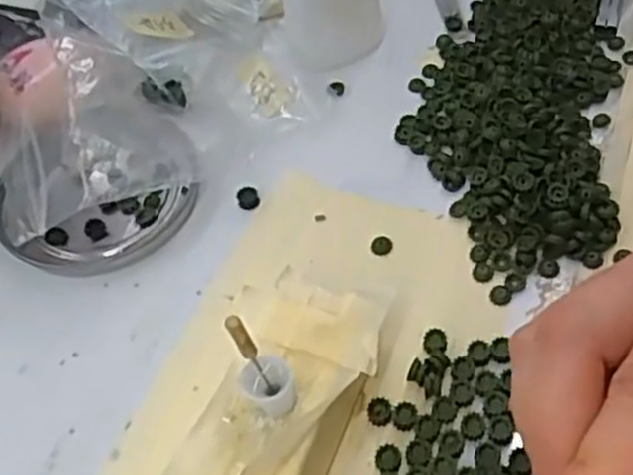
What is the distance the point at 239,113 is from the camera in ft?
1.167

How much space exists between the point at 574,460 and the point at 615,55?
24.3 cm

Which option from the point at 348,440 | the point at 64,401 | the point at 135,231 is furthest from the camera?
the point at 135,231

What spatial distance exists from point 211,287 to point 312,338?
7.0cm

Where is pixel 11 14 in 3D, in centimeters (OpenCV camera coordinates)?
(-13.9, -10.5, 38.7)

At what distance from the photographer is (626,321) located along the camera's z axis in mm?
171

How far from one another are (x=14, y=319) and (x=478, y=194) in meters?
0.182

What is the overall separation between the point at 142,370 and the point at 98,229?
2.65 inches

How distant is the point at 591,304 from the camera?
0.175m

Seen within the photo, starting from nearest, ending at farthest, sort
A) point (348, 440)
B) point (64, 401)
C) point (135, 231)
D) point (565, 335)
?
point (565, 335) → point (348, 440) → point (64, 401) → point (135, 231)

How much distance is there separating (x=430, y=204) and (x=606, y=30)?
130 mm

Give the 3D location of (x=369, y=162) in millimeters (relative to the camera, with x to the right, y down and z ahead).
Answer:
(23, -32, 333)

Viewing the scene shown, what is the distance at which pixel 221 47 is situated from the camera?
0.369m

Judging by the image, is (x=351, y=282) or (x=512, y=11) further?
(x=512, y=11)

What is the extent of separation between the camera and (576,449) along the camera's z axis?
166 mm

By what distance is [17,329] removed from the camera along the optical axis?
315mm

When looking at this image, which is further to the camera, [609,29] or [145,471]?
[609,29]

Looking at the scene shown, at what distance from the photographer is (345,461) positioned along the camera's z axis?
10.38 inches

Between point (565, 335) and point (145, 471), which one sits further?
point (145, 471)

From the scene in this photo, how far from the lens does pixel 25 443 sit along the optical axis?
0.289 meters

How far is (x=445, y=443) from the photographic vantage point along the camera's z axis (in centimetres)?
25.6

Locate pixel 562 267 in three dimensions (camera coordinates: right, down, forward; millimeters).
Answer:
(95, 12, 290)

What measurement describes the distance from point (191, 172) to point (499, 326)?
0.480 feet
